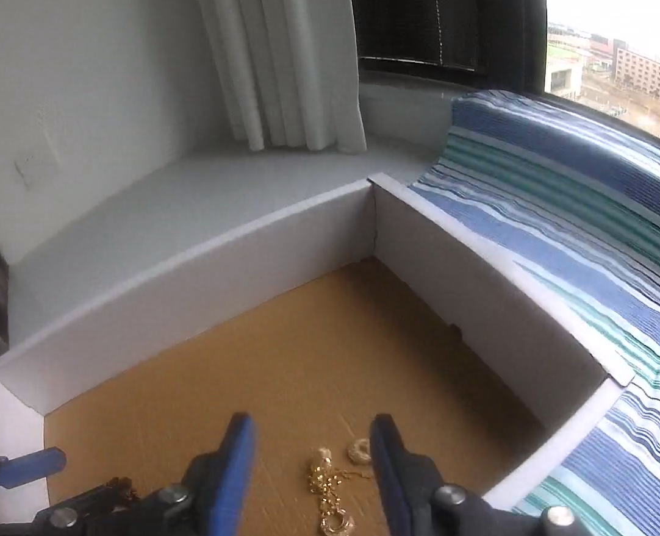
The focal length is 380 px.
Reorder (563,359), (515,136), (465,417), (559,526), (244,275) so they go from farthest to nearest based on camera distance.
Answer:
(515,136) > (244,275) > (465,417) > (563,359) > (559,526)

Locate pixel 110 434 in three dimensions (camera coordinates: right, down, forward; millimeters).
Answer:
(-196, 143, 269)

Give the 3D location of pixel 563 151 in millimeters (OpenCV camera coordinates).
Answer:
(326, -172, 437)

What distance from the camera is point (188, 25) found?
0.63 metres

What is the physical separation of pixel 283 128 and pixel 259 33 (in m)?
0.20

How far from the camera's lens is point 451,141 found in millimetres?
567

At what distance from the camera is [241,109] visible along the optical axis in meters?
0.69

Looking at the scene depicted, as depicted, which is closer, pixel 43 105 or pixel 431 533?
pixel 431 533

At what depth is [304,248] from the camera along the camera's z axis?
0.37m

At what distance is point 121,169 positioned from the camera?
2.311ft

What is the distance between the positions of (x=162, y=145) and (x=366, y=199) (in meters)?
0.58

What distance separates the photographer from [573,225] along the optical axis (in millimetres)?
439

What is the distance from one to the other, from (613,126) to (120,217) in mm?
830

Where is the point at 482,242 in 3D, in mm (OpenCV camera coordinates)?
(117, -22, 274)

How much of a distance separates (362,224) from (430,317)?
117mm

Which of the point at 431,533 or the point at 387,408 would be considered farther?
the point at 387,408

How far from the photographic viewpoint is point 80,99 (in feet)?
1.86

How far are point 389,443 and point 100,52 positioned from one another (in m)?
0.80

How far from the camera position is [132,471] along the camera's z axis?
0.24 m

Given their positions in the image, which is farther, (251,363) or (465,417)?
(251,363)

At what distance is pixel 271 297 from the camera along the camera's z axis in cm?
38.0

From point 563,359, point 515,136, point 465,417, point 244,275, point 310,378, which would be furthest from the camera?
point 515,136

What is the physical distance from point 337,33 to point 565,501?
663 millimetres
